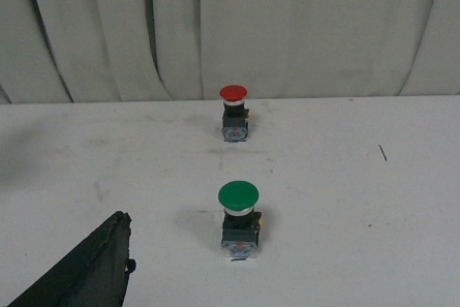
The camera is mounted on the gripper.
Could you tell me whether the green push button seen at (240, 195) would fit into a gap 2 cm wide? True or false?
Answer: false
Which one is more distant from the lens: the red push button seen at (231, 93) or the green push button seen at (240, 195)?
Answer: the red push button
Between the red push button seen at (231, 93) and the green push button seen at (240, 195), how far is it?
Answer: roughly 21.2 cm
